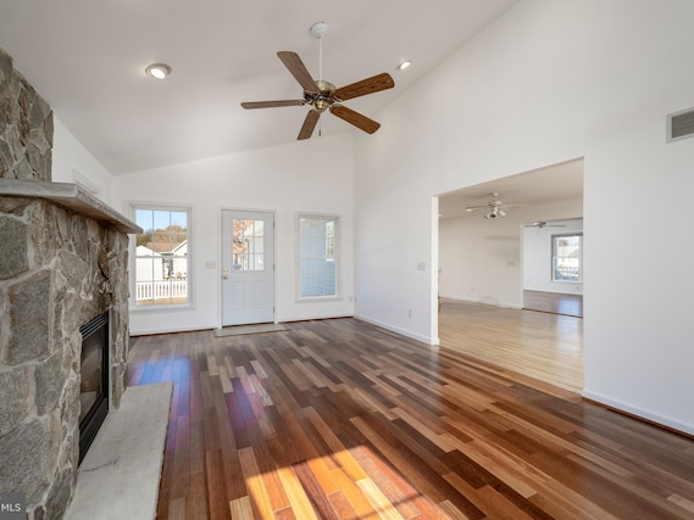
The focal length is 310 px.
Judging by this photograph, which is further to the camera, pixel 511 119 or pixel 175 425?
pixel 511 119

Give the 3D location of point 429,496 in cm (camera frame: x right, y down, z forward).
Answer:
(41, 119, 158)

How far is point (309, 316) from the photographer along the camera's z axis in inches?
233

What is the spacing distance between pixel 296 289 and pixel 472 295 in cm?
556

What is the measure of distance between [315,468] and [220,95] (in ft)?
11.0

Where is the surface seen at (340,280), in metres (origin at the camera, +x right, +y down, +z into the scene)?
(-0.14, 0.42, 6.27)

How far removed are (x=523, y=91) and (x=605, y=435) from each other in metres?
3.10

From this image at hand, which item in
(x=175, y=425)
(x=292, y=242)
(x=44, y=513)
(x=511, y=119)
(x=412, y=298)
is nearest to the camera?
(x=44, y=513)

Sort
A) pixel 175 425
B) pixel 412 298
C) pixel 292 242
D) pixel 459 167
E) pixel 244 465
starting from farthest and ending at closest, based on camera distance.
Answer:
pixel 292 242 → pixel 412 298 → pixel 459 167 → pixel 175 425 → pixel 244 465

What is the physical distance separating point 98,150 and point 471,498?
4745 mm

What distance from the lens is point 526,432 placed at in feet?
7.18

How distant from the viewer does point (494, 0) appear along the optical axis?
3.26 meters

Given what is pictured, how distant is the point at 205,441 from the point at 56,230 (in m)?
1.56

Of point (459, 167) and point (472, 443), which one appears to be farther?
point (459, 167)

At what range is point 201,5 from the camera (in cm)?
194

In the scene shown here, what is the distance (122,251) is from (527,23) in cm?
449

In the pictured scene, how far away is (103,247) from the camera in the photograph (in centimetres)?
203

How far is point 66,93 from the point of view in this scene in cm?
231

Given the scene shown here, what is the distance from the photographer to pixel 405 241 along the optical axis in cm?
488

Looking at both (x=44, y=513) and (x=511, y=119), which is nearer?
(x=44, y=513)

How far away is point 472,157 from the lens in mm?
3767

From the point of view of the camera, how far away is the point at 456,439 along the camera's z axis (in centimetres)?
209

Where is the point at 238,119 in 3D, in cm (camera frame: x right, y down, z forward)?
(-137, -176, 380)
